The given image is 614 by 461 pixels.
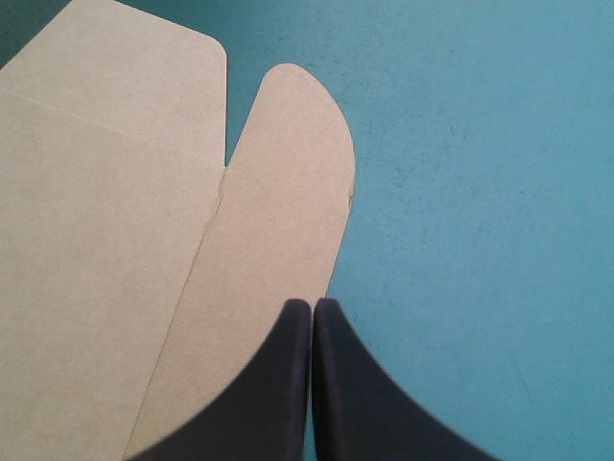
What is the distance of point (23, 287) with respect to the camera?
0.332 metres

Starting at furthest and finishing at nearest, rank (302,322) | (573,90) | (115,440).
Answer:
(573,90), (115,440), (302,322)

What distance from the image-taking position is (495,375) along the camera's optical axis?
331 mm

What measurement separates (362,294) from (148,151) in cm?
19.2

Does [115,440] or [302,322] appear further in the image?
[115,440]

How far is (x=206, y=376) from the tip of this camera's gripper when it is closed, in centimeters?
22.9

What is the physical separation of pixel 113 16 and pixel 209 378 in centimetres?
29.3

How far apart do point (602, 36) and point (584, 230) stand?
0.162 meters

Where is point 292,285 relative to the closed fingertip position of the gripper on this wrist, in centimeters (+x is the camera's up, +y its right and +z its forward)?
(-2.4, -1.1, 22.1)

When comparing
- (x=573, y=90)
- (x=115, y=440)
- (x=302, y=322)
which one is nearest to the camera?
(x=302, y=322)

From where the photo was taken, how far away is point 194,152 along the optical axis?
0.363 metres

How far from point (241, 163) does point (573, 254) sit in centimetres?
25.4

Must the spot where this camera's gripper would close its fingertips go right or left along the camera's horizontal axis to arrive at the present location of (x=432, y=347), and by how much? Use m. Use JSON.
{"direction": "right", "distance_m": 0.087}

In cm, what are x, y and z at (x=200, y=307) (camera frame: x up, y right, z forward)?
(-7.1, -7.5, 33.9)

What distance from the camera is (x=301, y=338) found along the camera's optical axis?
97 mm

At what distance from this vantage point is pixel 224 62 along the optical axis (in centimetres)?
38.0

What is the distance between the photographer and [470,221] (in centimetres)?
35.5

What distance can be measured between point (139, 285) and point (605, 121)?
373 mm

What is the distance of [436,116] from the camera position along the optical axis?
1.221 ft

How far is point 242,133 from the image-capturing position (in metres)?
0.369

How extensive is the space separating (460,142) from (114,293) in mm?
278

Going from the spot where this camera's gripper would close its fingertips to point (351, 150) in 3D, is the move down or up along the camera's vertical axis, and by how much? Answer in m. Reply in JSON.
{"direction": "up", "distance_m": 0.077}

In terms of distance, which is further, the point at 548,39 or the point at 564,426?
the point at 548,39

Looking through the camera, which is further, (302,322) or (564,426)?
(564,426)

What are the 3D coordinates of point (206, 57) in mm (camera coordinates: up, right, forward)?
(121, -79, 381)

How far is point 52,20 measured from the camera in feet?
1.262

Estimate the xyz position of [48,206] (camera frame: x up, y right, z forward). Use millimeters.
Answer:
(2, -186, 345)
